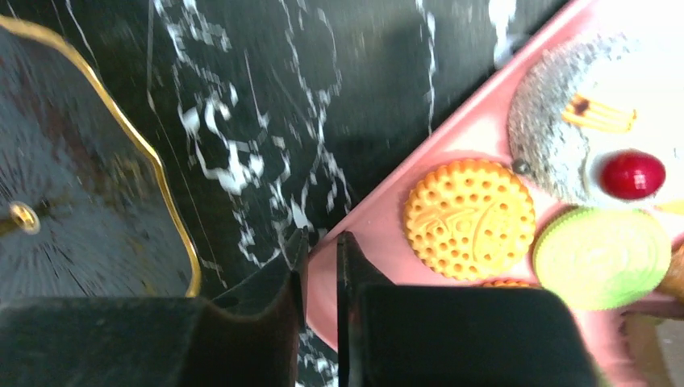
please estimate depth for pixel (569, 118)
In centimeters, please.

10.9 cm.

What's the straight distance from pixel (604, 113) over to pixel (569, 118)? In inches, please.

0.4 in.

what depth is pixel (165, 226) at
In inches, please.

6.8 in.

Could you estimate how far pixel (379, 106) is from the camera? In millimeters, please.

133 mm.

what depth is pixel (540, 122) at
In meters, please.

0.114 m.

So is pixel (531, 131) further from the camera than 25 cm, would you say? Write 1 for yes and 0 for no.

0

